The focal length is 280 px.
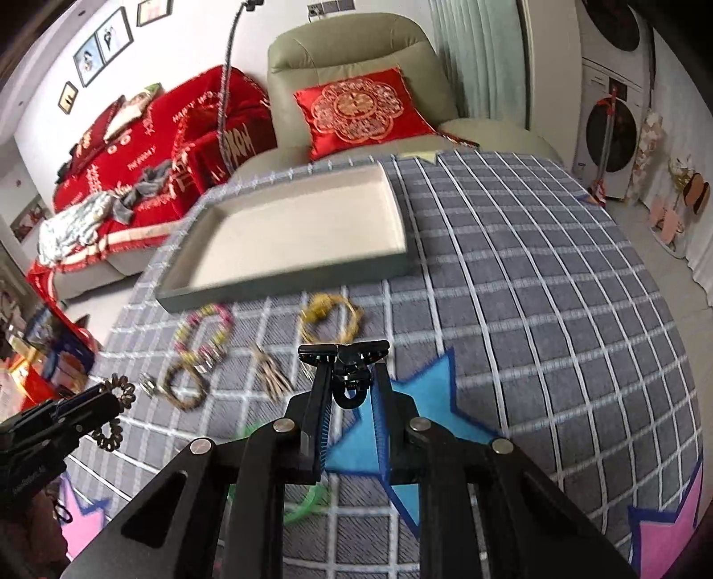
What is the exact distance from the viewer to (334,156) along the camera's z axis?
2.507 feet

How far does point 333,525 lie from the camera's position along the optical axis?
13.5 cm

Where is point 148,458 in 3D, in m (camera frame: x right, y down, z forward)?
(-0.192, 0.148, 0.177)

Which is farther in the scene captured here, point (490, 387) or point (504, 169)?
point (504, 169)

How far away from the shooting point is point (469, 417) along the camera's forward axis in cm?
16.5

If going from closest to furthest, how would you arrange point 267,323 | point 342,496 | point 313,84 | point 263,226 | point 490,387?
point 342,496, point 490,387, point 267,323, point 263,226, point 313,84

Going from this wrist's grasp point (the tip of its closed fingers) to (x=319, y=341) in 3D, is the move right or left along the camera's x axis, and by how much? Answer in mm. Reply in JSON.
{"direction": "left", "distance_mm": 26}

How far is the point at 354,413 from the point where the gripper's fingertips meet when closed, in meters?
0.07

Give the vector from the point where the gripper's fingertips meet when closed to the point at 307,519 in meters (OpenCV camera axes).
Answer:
(-0.029, 0.107, 0.010)

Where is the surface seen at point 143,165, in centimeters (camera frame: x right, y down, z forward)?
(-134.2, -90.4, 123.6)

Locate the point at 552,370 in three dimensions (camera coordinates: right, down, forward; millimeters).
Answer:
(159, 52, 167)

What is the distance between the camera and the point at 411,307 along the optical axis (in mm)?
233

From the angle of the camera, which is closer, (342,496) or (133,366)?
(342,496)

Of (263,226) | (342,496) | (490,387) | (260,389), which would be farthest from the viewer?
(263,226)

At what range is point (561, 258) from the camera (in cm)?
23.1

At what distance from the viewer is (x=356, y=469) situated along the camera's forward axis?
15.9 centimetres

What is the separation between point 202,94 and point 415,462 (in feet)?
5.73

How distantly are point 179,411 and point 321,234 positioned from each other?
248 millimetres

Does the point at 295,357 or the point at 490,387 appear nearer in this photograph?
the point at 490,387

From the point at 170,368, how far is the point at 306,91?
105.2 centimetres

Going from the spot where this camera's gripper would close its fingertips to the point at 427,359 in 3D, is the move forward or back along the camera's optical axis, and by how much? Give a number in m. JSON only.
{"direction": "forward", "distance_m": 0.071}

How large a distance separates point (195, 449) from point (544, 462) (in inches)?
7.91

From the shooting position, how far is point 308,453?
0.07 m

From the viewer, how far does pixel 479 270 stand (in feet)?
0.80

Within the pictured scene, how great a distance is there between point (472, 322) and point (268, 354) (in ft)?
0.57

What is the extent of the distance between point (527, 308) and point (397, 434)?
19.6cm

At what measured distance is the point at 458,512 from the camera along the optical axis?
0.04 meters
